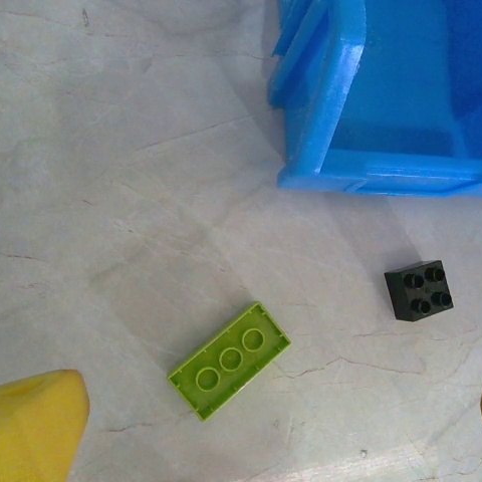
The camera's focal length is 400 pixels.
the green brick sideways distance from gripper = 0.03 metres to the left
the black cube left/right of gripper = right
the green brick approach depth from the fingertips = 0.09 metres
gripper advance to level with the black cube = 0.14 metres
